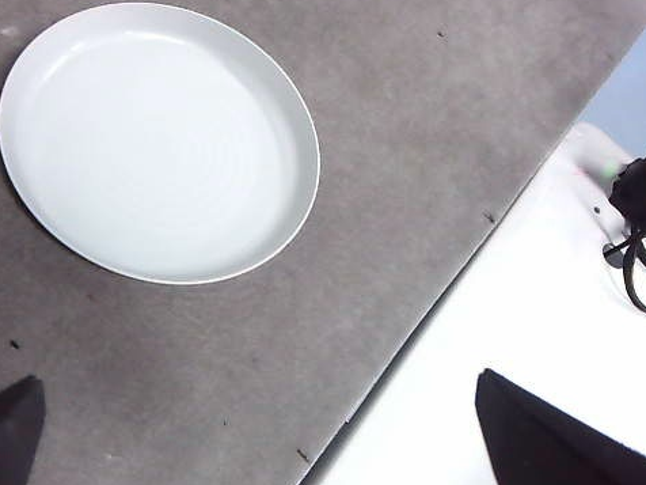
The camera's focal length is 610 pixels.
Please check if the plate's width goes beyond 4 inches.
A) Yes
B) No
A
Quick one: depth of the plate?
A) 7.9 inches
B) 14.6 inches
B
